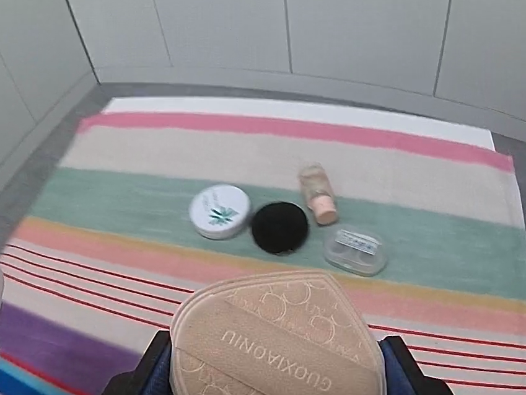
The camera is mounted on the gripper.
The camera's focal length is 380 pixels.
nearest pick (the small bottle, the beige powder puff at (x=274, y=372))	the beige powder puff
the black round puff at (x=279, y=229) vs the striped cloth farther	the striped cloth
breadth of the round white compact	58 mm
